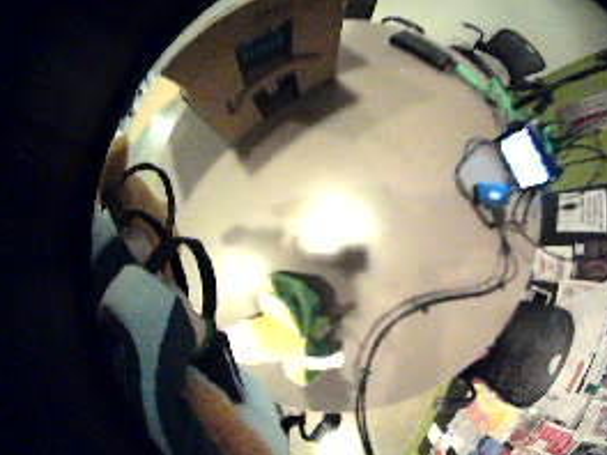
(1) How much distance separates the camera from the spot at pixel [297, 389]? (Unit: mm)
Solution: 260 millimeters
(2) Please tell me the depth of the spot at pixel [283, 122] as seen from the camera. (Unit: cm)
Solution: 29.1 centimeters
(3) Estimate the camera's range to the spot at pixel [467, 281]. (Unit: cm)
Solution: 21.8 centimeters
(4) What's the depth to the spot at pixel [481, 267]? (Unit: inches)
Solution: 8.4 inches
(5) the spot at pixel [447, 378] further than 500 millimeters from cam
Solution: no
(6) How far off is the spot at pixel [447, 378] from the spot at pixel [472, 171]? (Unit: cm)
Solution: 42.0 centimeters
